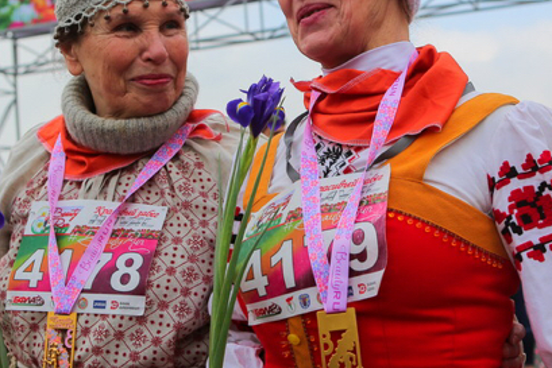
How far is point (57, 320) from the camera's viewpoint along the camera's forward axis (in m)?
1.84

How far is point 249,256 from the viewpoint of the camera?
138 centimetres

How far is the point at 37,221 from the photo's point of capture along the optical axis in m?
1.97

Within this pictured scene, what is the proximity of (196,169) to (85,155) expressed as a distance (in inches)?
11.4

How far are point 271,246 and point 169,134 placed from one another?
59 cm

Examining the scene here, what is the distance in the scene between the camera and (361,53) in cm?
159

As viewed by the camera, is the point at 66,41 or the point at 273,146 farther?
the point at 66,41

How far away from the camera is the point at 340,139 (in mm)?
1531

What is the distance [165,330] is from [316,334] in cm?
48

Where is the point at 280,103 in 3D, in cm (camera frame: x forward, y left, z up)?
(139, -1, 14)

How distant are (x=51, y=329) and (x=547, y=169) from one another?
1162 millimetres

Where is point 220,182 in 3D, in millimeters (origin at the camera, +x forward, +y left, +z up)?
(1378, 95, 3)

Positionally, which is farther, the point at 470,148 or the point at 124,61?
the point at 124,61

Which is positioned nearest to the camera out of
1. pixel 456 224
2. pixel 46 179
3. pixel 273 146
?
pixel 456 224

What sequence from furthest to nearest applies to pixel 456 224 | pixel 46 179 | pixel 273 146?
pixel 46 179
pixel 273 146
pixel 456 224

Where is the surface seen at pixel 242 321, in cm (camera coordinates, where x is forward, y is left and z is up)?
(172, 7, -30)

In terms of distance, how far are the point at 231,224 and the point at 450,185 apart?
1.28 feet

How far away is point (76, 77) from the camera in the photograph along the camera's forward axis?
2146 mm

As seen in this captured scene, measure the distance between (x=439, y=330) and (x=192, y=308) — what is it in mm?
656

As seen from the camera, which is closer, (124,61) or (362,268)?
(362,268)

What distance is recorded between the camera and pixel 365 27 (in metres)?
1.57

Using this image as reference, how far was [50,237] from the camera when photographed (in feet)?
6.23

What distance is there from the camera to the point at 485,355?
1.34 metres
